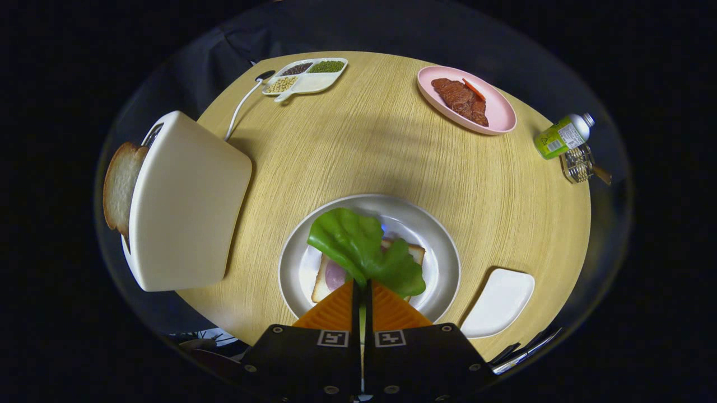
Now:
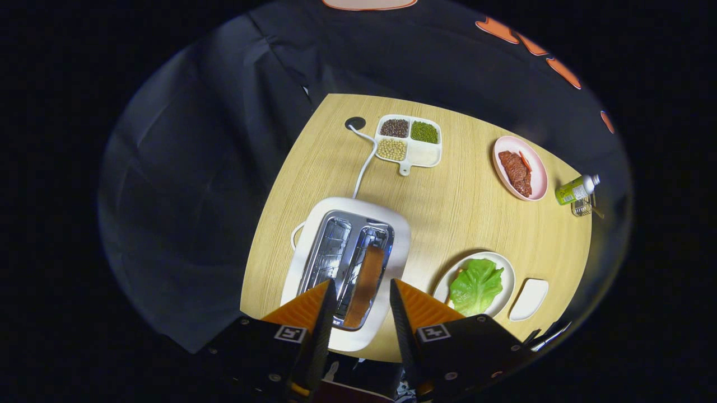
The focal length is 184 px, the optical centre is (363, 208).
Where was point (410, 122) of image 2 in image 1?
[316, 62]
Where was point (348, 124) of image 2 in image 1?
[258, 77]
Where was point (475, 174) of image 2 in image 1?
[387, 97]
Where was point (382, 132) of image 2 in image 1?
[281, 74]
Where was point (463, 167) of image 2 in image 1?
[369, 91]
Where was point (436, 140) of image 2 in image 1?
[336, 70]
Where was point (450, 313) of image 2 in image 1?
on the gripper
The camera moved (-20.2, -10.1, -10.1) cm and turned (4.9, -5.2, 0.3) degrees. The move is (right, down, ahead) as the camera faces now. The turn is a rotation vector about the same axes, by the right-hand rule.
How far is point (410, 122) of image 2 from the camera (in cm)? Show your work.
Same point in image 1: (316, 62)
Lens distortion: too large to triangulate
Depth by eye ≈ 40.8 cm
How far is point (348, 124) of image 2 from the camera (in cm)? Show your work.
Same point in image 1: (258, 77)
Lens distortion: too large to triangulate
Depth by eye ≈ 44.3 cm
